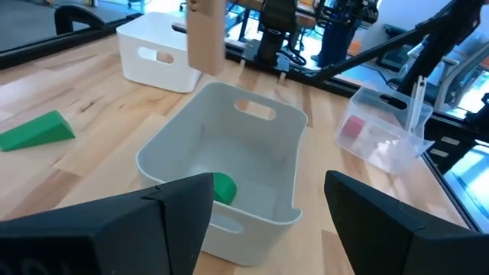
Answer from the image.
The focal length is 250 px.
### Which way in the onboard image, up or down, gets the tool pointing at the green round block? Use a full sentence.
Aiming the end effector at the green round block requires, in the camera image, a move down.

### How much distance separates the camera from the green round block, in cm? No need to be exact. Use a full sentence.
Relative to the camera, the green round block sits at a depth of 27 cm.

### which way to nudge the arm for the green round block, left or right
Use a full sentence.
From the hand's current position, the green round block is to the left.

